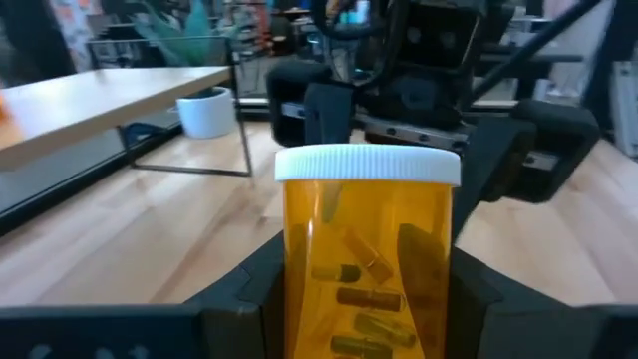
Seen from the camera, the orange medicine bottle near (364, 264) lies at a depth of 0.07 m.
The camera is separated from the surface at (533, 267) by 0.27 m.
The surface at (357, 220) is at a depth of 0.07 m.
The surface at (365, 304) sits 0.07 m from the camera.
The surface at (605, 175) is at a depth of 0.40 m.
From the lens, the surface at (348, 95) is about 0.18 m away.
